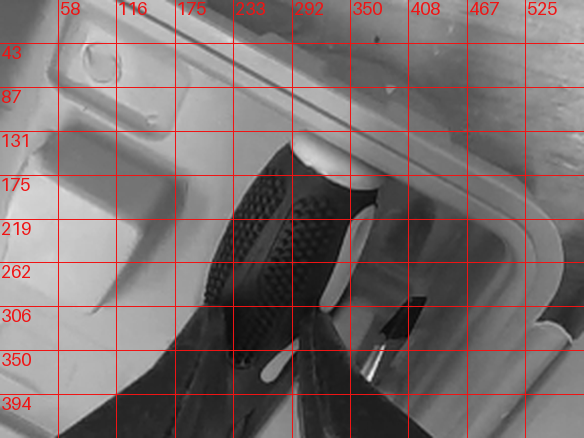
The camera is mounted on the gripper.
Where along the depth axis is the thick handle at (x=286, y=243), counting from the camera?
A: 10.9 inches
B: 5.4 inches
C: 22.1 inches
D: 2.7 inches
B
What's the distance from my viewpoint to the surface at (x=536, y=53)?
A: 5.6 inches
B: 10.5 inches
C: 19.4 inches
A
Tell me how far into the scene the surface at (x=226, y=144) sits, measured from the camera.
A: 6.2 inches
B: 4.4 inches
A
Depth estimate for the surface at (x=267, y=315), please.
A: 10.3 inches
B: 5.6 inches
B
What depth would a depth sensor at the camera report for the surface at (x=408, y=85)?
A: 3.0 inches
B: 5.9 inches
B
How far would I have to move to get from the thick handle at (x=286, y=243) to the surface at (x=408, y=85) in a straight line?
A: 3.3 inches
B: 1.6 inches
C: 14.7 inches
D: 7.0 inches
B
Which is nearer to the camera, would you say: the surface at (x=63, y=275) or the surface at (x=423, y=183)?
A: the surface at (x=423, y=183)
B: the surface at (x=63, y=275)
A
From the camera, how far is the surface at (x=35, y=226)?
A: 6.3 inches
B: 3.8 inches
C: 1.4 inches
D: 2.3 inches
A
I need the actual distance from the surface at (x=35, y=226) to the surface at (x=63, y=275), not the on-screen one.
0.5 inches.
